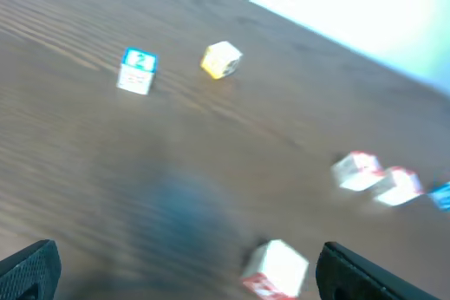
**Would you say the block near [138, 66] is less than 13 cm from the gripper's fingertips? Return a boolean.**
false

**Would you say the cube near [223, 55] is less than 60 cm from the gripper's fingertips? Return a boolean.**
true

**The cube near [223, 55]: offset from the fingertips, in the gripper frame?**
4.4 cm to the right, 3.2 cm up, 28.2 cm forward

